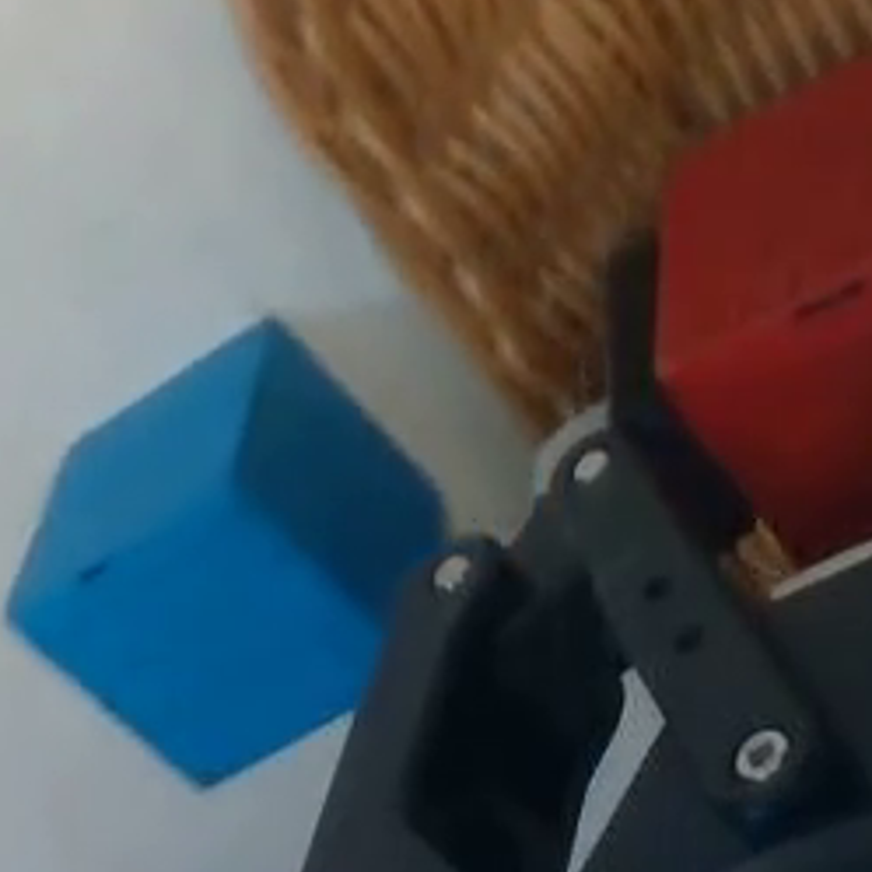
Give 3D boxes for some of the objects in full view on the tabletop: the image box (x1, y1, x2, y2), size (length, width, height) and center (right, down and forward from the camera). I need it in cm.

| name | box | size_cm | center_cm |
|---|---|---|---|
| blue cube | [7, 322, 445, 784] | [5.0, 5.0, 5.0] | [-3.4, 1.7, 37.0] |

